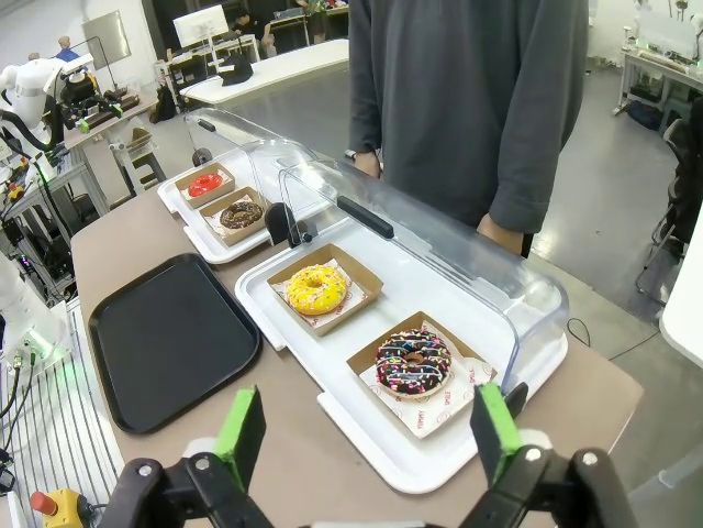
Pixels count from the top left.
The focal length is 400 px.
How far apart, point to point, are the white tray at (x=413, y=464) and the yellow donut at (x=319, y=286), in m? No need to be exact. Best guess: 0.30 m.
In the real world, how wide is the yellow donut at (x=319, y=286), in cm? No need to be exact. 9 cm
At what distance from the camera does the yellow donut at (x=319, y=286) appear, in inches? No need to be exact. Roughly 24 in from the viewpoint.
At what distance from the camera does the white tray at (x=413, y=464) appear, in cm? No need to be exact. Maybe 40 cm.
